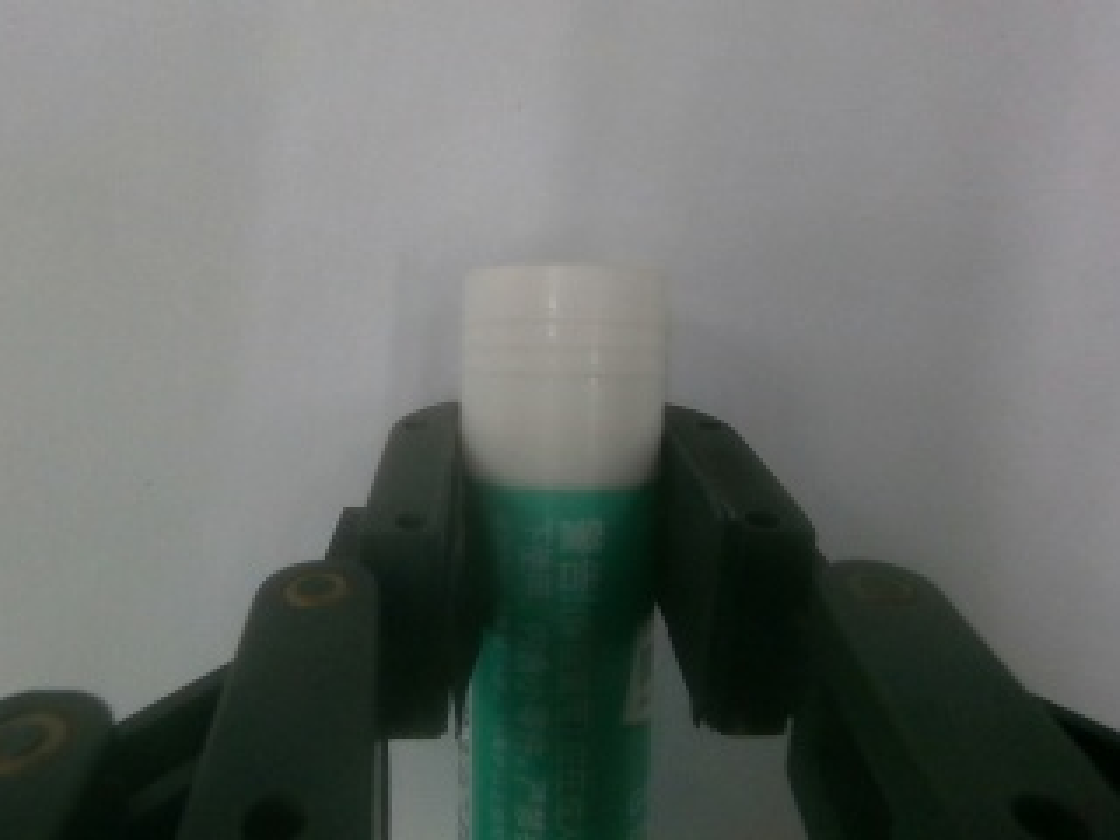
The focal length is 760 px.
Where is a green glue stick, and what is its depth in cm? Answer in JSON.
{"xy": [561, 323], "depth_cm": 7.6}
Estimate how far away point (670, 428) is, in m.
0.087
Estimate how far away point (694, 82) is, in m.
0.108
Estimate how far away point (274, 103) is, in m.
0.112
